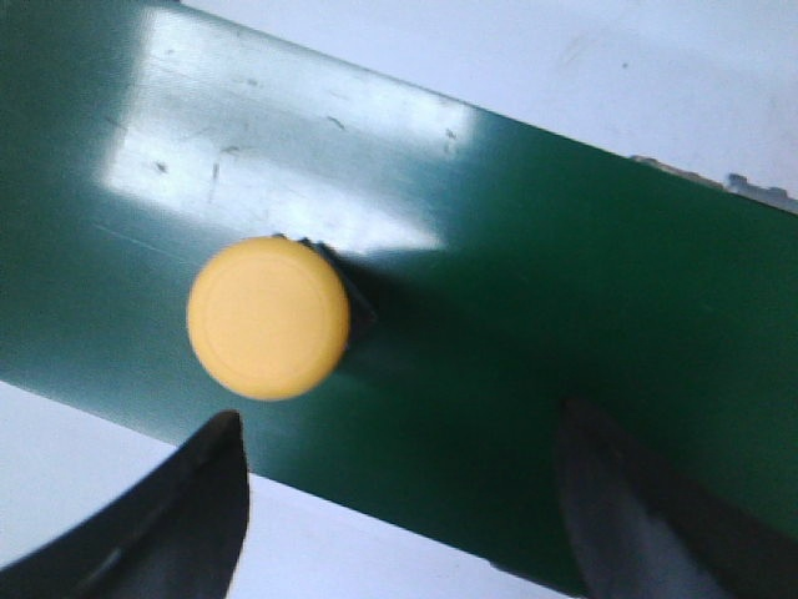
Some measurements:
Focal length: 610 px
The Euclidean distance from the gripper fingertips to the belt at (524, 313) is 11 cm.
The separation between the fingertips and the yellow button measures 5 cm.
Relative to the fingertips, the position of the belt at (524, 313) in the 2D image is higher.
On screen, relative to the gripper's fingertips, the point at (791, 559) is lower.
